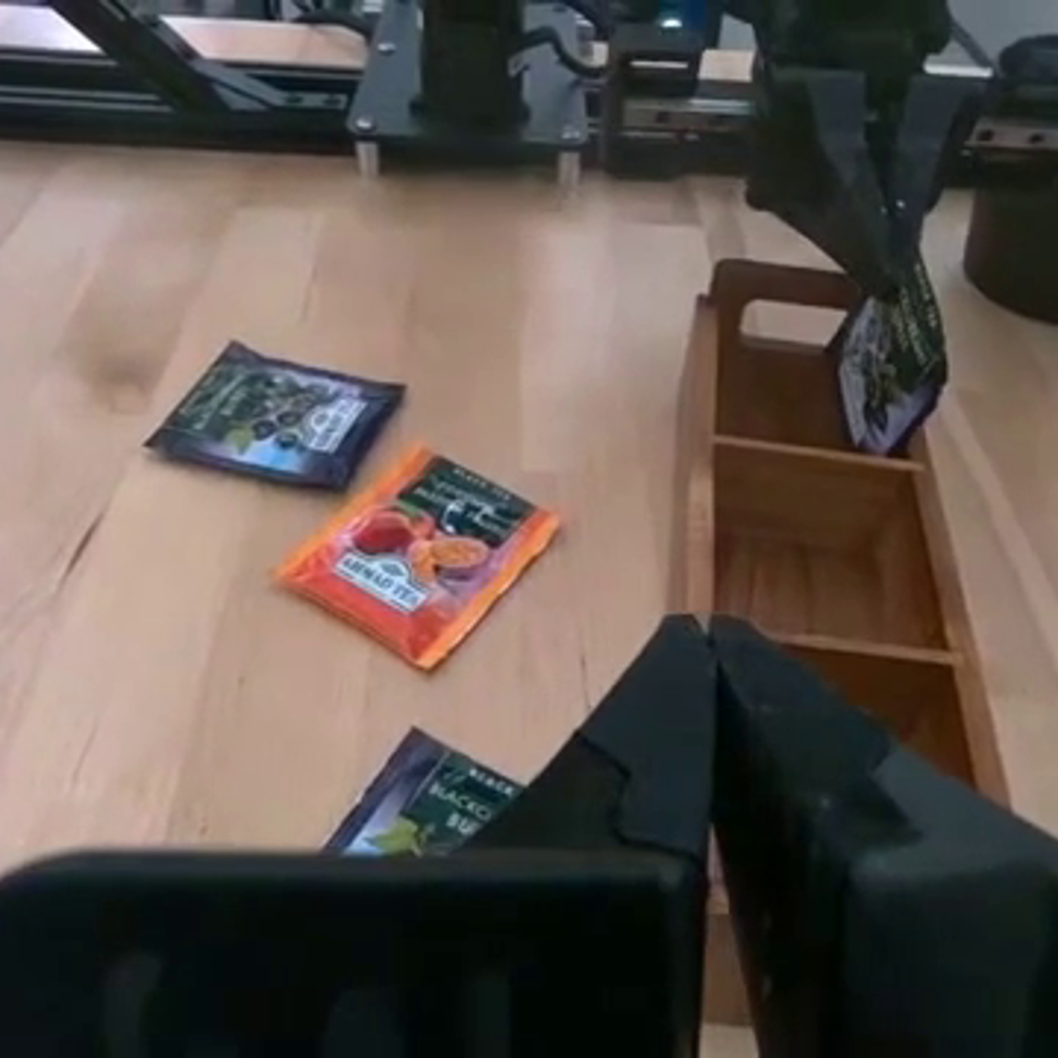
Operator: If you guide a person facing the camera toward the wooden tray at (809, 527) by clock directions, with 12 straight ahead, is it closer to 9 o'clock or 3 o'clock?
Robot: 9 o'clock.
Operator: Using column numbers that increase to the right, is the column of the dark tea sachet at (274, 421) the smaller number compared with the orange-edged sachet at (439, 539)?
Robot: Yes.
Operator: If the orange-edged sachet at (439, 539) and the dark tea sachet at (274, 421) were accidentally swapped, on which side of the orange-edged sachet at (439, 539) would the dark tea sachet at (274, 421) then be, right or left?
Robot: Right.
